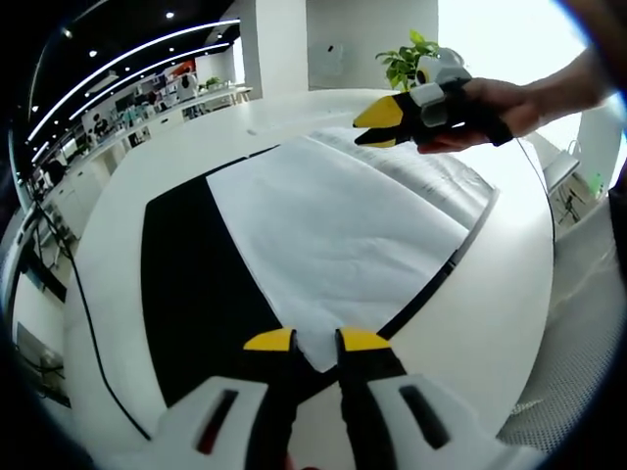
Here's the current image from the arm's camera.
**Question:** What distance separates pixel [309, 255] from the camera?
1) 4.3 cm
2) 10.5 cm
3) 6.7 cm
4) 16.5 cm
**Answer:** 4

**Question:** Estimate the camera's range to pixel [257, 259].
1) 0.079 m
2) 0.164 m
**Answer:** 2

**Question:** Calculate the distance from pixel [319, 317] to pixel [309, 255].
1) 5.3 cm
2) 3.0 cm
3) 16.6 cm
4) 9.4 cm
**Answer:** 1

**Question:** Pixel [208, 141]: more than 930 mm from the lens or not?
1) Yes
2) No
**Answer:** 2

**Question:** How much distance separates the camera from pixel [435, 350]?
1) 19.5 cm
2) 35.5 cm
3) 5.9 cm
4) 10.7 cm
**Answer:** 4

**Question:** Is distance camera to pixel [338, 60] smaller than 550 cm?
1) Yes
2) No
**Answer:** 1

